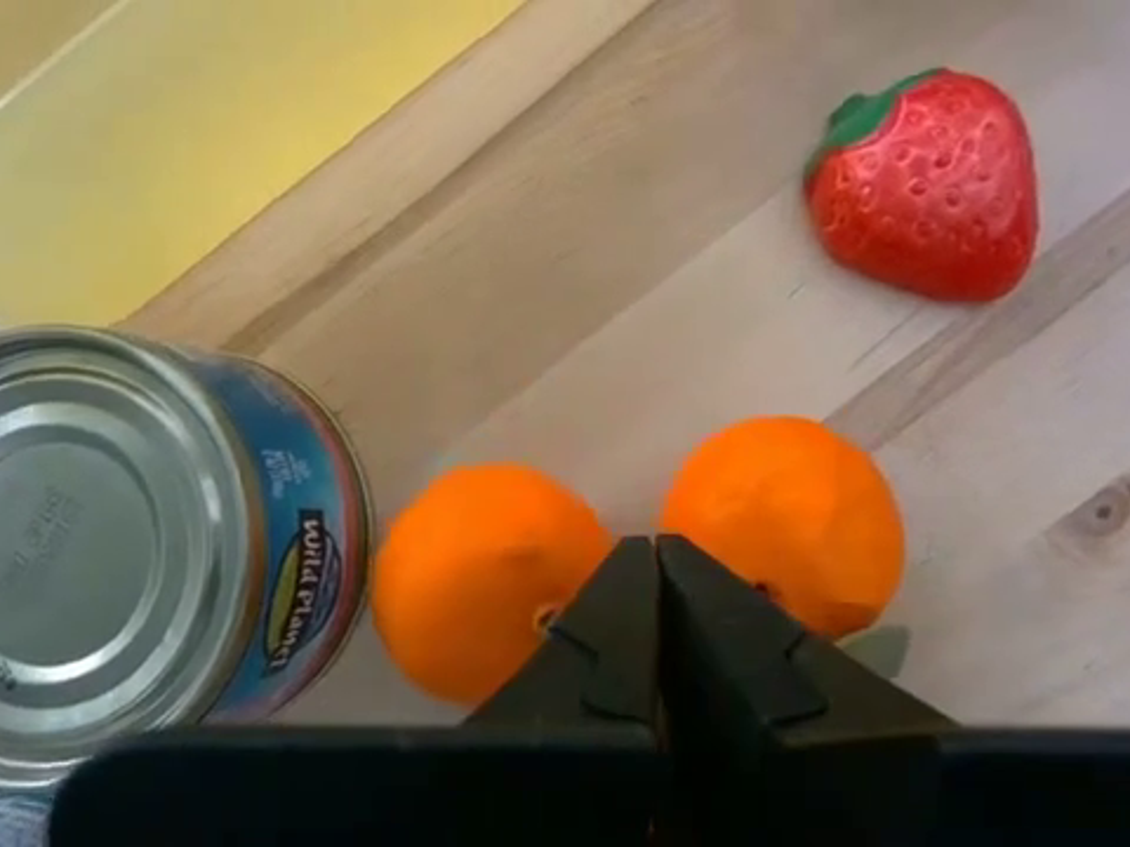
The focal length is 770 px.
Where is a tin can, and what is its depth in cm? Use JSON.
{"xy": [85, 547], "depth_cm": 12.6}
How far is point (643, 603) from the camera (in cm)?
8.1
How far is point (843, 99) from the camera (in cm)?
16.1
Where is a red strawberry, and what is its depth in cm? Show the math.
Pixel: (926, 182)
Edges: (921, 74), (921, 295)
Apparent size = 295 − 74 = 221 px
Real size ≈ 4.2 cm
Depth = focal length × real size ÷ apparent size = 770 × 4.2 ÷ 221 = 14.6 cm
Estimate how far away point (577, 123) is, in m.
0.167
